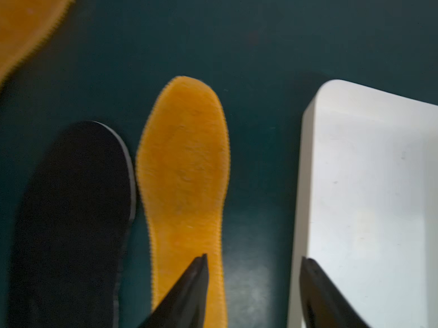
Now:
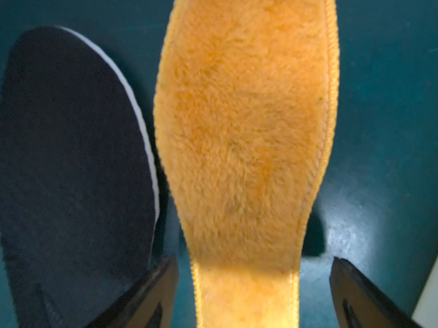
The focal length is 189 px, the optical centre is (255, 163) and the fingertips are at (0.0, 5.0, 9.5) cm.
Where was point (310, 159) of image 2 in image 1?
[219, 177]
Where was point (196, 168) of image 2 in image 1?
[159, 185]
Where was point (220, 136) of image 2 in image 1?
[172, 168]
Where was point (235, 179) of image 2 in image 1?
[180, 190]
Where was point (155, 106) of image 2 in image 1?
[138, 155]
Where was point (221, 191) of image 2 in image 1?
[172, 197]
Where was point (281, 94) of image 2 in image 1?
[202, 148]
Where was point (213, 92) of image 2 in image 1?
[169, 148]
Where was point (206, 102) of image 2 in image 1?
[165, 152]
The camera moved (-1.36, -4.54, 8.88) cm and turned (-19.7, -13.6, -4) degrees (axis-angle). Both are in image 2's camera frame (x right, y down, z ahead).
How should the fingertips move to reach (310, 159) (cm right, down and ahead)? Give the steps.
Match in image 1: (219, 177)
Lens distortion: small
Without the rotation = (219, 177) rotated by (19.7, 13.6, 4) degrees = (266, 110)
Parallax in y = 110 - 159 = -49 px
Pixels from centre = 110 - 163 = -53 px
Depth = (focal length * move down - pixels from centre * move ahead) / parallax = (189 * (-4.54) - (-53) * 8.88) / (-49) = (-858.06 - (-470.64)) / (-49) = -387.42 / (-49) = 7.9 cm
Right of the camera = (x - centre x) * depth / focal length = (310 - 255) * 7.9 / 189 = 2.3 cm
Down from the camera = (y - centre y) * depth / focal length = (159 - 163) * 7.9 / 189 = -0.2 cm
From the fingertips = (right, down, depth) - fingertips = (2.3, -0.2, 7.9) - (0.0, 5.0, 9.5) = (2.3, -5.2, -1.6) cm
Between the fingers? no
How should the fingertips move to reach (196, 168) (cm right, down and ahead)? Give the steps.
Match in image 1: (159, 185)
Lens distortion: small
Without the rotation = (159, 185) rotated by (19.7, 13.6, 4) degrees = (210, 115)
Parallax in y = 115 - 168 = -53 px
Pixels from centre = 115 - 163 = -48 px
Depth = (focal length * move down - pixels from centre * move ahead) / parallax = (189 * (-4.54) - (-48) * 8.88) / (-53) = (-858.06 - (-426.24)) / (-53) = -431.82 / (-53) = 8.1 cm
Right of the camera = (x - centre x) * depth / focal length = (196 - 255) * 8.1 / 189 = -2.5 cm
Down from the camera = (y - centre y) * depth / focal length = (168 - 163) * 8.1 / 189 = 0.2 cm
From the fingertips = (right, down, depth) - fingertips = (-2.5, 0.2, 8.1) - (0.0, 5.0, 9.5) = (-2.5, -4.8, -1.4) cm
Between the fingers? no
